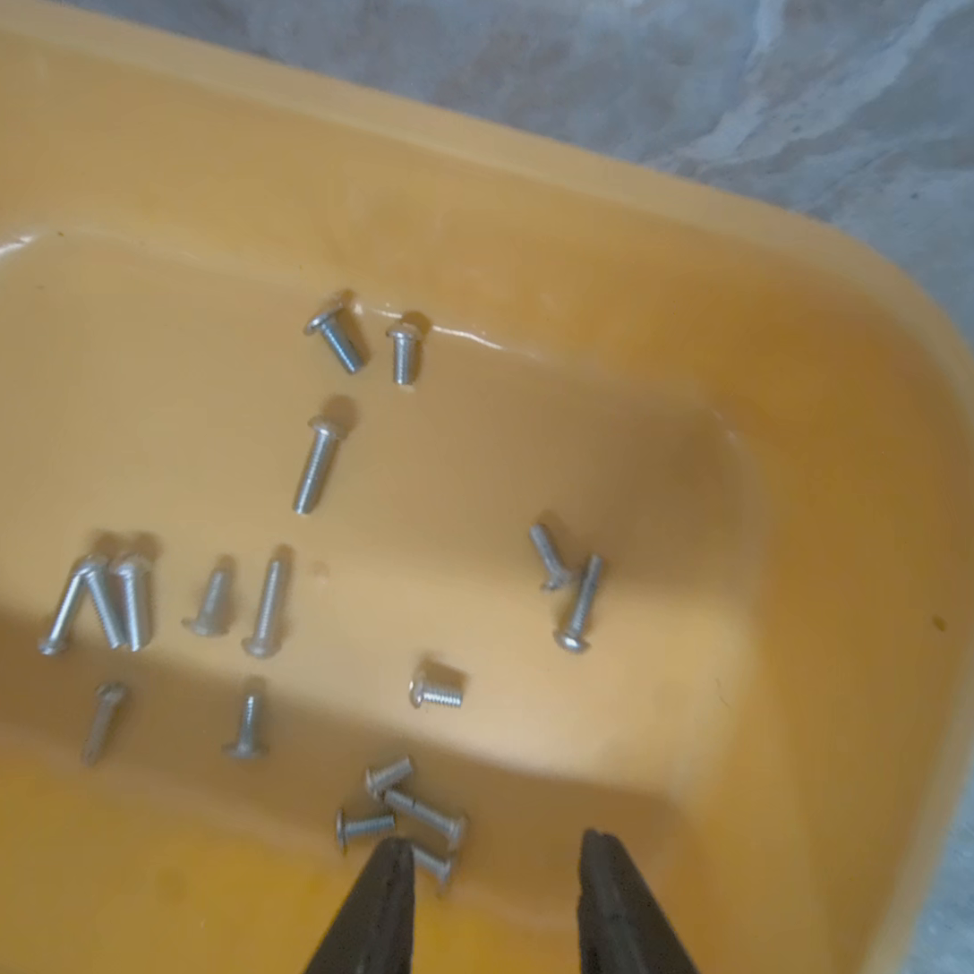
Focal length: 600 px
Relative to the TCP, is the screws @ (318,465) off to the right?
no
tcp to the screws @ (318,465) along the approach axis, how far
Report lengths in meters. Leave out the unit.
0.083
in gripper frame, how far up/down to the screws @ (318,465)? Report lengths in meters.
0.029 up
